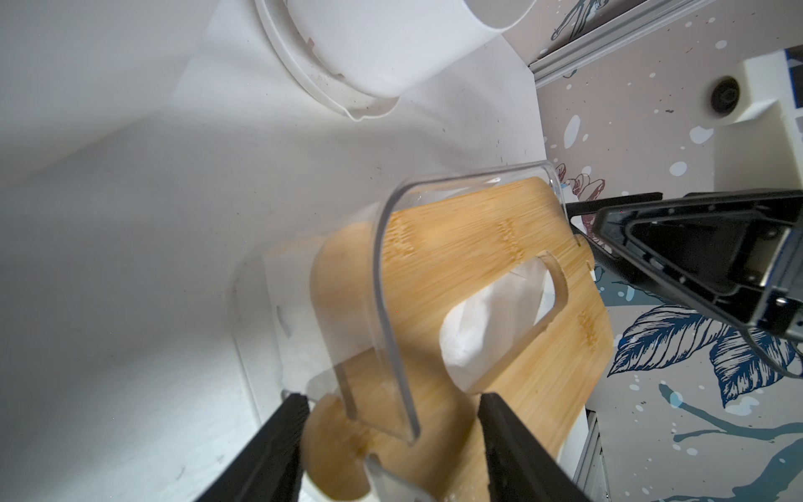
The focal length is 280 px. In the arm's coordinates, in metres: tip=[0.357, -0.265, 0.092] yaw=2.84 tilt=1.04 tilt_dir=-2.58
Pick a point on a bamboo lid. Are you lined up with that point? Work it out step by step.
Bamboo lid: pixel (478, 243)
Spot straight below the gripper: (397, 404)
Offset right in the image ≈ 0.033 m
Offset up in the image ≈ 0.056 m
Image right, in the arm's axes = (cos(yaw), sin(yaw)) = (cos(2.84), sin(2.84)) = (-0.955, 0.297)
Image up, in the arm's axes = (-sin(yaw), cos(yaw)) = (-0.297, -0.955)
Move = offset right × image right + offset up × image up = 0.033 × (-0.955, 0.297) + 0.056 × (-0.297, -0.955) = (-0.048, -0.044) m
New position = tip + move = (0.357, -0.265) + (-0.048, -0.044) = (0.309, -0.309) m
Distance to move = √((-0.048)² + (-0.044)²) = 0.065 m
Lined up (within 0.02 m)? 0.065 ≥ 0.02, so no
